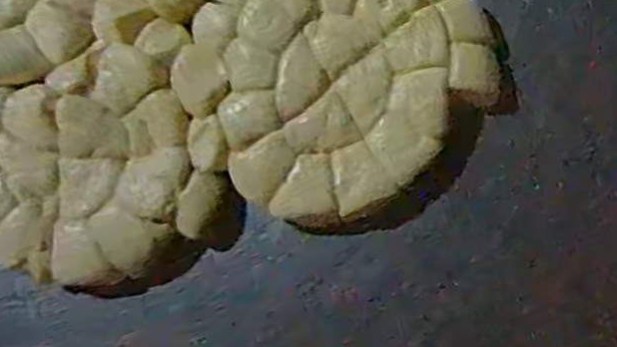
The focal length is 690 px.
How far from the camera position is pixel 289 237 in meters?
0.475

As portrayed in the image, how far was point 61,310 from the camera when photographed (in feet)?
1.583

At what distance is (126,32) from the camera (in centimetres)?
46.8

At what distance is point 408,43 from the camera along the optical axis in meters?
0.438

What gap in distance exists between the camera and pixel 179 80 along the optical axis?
470 millimetres

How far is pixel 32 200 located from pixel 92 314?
0.080 m

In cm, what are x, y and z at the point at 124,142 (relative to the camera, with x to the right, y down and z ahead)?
(-11.4, -2.2, 47.2)

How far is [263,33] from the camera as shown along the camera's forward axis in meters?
0.457

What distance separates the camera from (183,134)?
469 millimetres

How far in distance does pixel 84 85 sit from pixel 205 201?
11.0 cm

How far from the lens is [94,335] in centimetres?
47.7

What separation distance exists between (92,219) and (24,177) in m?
0.052

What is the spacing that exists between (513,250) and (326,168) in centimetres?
13.3

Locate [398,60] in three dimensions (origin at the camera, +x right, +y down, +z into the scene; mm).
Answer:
(58, -73, 440)

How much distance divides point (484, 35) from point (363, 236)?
15.4 centimetres

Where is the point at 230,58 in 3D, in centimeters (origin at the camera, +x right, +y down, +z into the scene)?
(-4.9, -7.6, 46.3)

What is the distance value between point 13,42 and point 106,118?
7.9 cm

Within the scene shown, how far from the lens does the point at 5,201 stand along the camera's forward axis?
478mm
